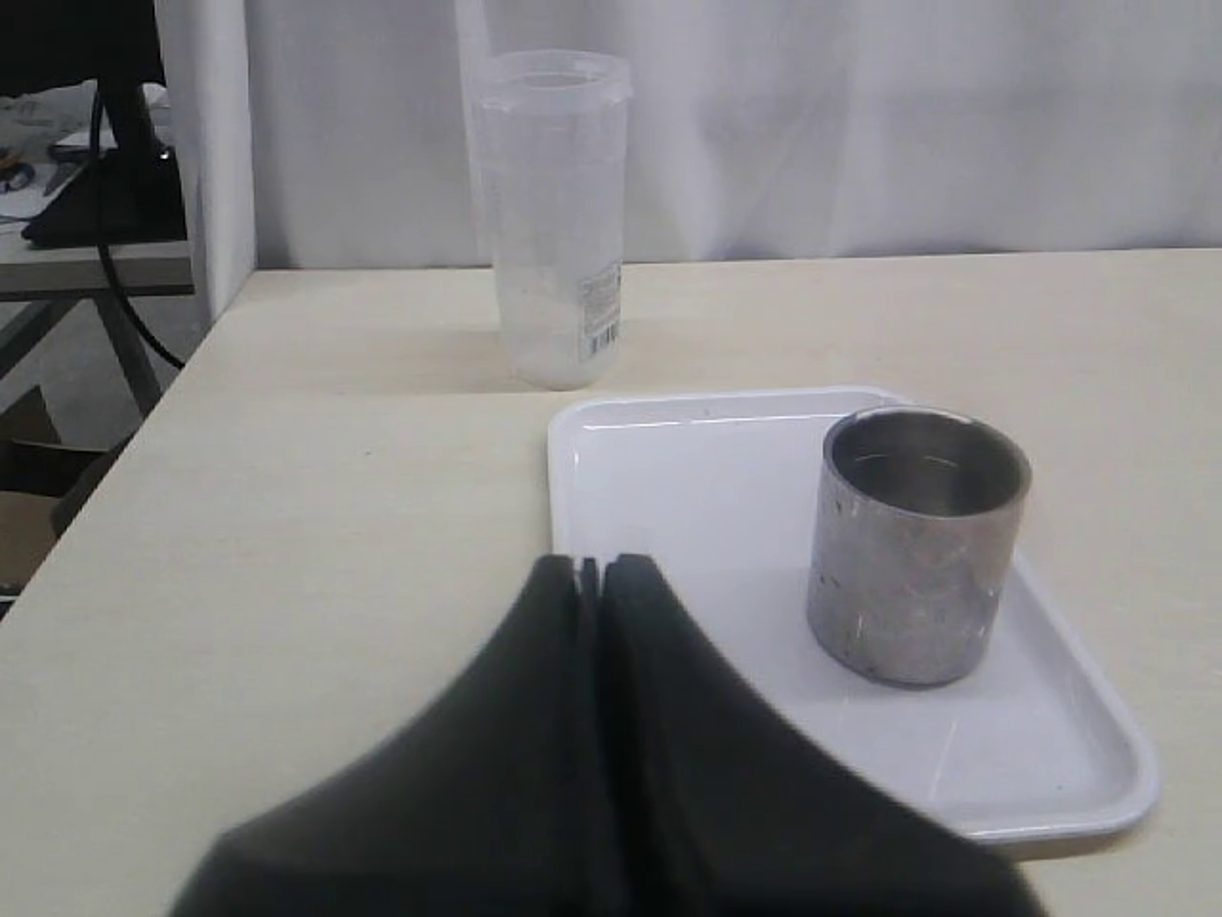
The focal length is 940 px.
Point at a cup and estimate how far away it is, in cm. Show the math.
Location: (917, 545)
Opposite edges: (902, 684), (932, 409)
Apparent size = √((932 − 902)² + (684 − 409)²) = 277 px
Physical size ≈ 10.3 cm
Depth = focal length × physical size / apparent size = 940 × 10.3 / 277 = 35.0 cm
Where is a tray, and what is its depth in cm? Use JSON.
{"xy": [669, 480], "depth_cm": 45.7}
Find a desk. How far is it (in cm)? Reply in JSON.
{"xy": [88, 262], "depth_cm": 71.7}
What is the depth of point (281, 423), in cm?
50.9
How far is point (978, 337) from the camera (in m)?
0.579
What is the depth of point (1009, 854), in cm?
29.1
